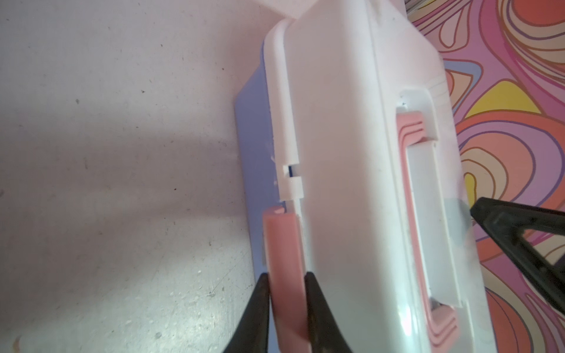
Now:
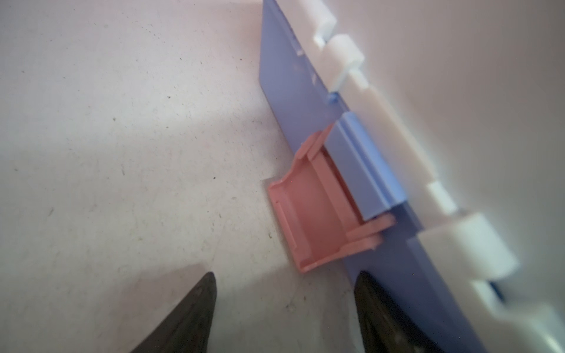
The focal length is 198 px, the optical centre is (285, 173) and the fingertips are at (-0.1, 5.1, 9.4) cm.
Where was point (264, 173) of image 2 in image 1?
[217, 193]
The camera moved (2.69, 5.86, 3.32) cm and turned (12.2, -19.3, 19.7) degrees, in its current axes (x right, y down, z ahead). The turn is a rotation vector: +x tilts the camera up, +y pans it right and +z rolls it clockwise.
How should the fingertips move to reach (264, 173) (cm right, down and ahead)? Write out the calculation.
Same point in image 1: (217, 193)
Lens distortion: small
With the camera's turn undone = (217, 193) rotated by (-12.2, 19.3, -19.7) degrees = (301, 246)
Shift in y = 246 - 173 = 73 px
Pixels from centre = 246 - 173 = 73 px
Depth = (focal length * move down - pixels from centre * move ahead) / shift = (198 * 5.86 - 73 * 3.32) / 73 = (1160.28 - 242.36) / 73 = 917.92 / 73 = 12.6 cm
Right of the camera = (x - centre x) * depth / focal length = (264 - 285) * 12.6 / 198 = -1.3 cm
Down from the camera = (y - centre y) * depth / focal length = (173 - 173) * 12.6 / 198 = 0.0 cm
From the fingertips = (right, down, depth) - fingertips = (-1.3, 0.0, 12.6) - (-0.1, 5.1, 9.4) = (-1.2, -5.1, 3.2) cm
If I closed now, would that point be between the fingertips? no
